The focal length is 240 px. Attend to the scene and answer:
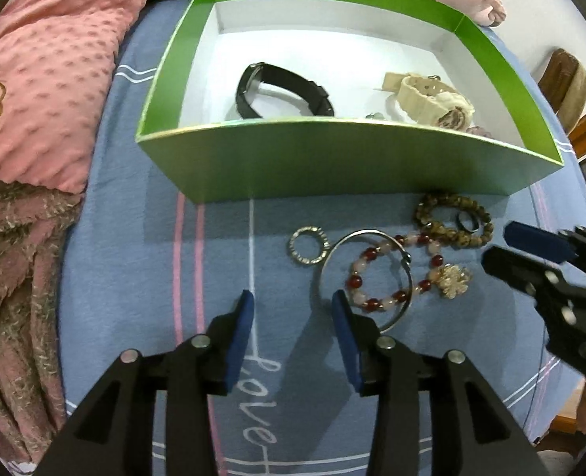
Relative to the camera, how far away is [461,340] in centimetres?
13.2

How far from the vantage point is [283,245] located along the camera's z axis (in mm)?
139

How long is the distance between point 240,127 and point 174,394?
0.277 feet

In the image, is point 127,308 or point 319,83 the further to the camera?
point 319,83

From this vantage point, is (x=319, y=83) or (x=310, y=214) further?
(x=319, y=83)

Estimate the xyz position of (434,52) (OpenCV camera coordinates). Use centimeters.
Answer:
(17.2, -22.3, 19.3)

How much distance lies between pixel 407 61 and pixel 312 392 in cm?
29.9

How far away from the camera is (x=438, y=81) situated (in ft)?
0.504

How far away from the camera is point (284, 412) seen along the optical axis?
118 millimetres

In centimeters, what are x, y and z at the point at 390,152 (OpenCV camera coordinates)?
(4.3, -3.8, 9.7)

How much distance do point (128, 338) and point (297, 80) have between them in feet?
0.671

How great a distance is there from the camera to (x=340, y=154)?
0.097 metres

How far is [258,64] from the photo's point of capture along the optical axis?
13.1cm

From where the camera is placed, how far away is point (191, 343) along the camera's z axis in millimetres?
74

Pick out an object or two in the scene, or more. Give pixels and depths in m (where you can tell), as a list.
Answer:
- thin silver bangle (325, 268)
- brown bead bracelet (454, 219)
- gold charm (453, 280): 0.130 m
- red-and-pink bead bracelet (390, 271)
- pink blanket (33, 81)
- black watch (283, 89): 0.160 m

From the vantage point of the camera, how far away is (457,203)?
0.145 metres

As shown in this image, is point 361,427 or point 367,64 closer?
point 361,427

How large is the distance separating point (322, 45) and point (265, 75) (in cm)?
8.7
